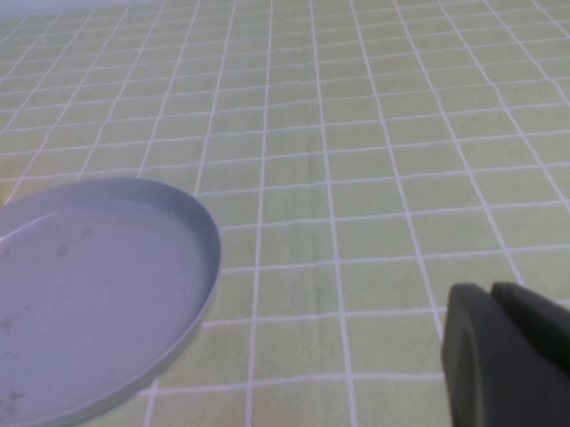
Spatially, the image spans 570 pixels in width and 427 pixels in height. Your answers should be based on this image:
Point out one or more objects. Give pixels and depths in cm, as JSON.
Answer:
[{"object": "grey-blue plate", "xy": [89, 294], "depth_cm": 33.3}]

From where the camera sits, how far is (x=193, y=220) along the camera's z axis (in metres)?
0.37

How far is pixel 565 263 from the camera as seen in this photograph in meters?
0.32

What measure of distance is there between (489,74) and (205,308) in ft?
1.19

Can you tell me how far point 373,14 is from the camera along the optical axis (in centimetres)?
64.3

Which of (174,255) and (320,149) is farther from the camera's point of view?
(320,149)

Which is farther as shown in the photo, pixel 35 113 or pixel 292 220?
pixel 35 113

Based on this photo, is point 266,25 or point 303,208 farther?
point 266,25

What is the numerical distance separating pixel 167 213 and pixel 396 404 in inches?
8.08

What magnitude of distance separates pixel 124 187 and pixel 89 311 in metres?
0.11

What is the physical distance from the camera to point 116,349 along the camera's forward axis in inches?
11.83

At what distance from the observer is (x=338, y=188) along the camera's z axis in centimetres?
39.7

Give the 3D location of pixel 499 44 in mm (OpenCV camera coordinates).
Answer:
(220, -185, 555)

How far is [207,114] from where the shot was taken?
1.654 ft

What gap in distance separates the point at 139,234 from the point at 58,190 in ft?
0.25

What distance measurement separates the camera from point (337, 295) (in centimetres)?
31.9

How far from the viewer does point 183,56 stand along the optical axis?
0.61 m

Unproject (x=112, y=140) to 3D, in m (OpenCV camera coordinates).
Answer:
(-0.152, -0.076, 0.485)
